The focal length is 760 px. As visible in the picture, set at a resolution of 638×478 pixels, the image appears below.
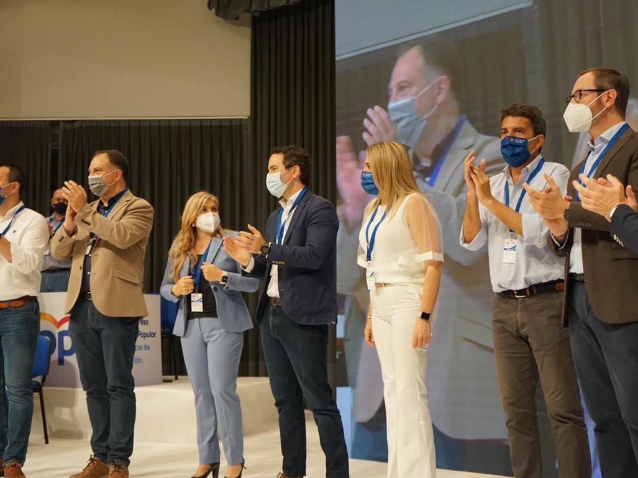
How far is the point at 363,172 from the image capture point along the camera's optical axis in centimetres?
344

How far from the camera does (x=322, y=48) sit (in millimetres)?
8104

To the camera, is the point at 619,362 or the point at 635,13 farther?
the point at 635,13

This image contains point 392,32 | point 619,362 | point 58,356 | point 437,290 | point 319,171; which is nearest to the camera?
point 619,362

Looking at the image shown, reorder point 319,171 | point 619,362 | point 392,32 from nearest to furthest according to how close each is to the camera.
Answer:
point 619,362 < point 392,32 < point 319,171

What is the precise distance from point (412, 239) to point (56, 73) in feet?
22.2

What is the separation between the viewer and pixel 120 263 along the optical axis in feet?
12.6

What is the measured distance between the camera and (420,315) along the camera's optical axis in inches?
116

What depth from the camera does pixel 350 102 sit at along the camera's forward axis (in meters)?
4.94

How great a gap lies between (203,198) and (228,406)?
3.57ft

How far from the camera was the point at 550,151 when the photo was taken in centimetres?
401

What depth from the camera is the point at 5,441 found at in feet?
13.6

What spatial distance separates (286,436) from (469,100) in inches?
84.6

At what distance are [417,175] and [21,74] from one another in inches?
232

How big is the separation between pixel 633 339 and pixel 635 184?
48cm

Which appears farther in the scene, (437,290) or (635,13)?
(635,13)

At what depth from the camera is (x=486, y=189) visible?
282 centimetres

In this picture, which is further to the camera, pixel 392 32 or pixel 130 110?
pixel 130 110

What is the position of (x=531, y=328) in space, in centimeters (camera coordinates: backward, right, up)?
(-283, 79, -33)

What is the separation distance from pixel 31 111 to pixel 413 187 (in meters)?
6.68

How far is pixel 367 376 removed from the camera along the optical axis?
4.74m

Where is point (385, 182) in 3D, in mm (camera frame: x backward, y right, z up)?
(-3175, 277, 234)

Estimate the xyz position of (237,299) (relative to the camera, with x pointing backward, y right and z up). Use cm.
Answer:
(-389, -42, -31)
